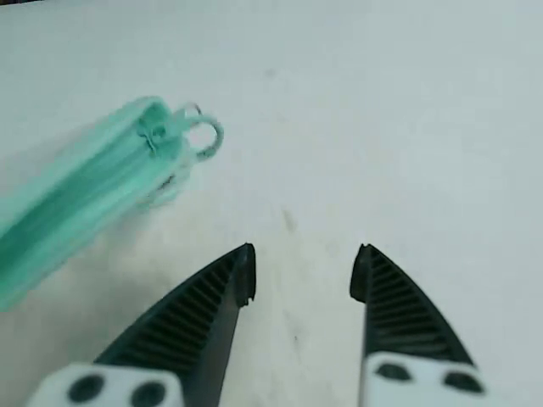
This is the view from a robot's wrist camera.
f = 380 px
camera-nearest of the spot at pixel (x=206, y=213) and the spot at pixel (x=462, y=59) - the spot at pixel (x=206, y=213)
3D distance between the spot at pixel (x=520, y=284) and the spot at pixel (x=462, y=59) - 166 millimeters
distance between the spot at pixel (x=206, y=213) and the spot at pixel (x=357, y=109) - 122 millimeters
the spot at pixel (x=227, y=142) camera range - 249 millimeters
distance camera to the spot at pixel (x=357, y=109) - 258 millimeters
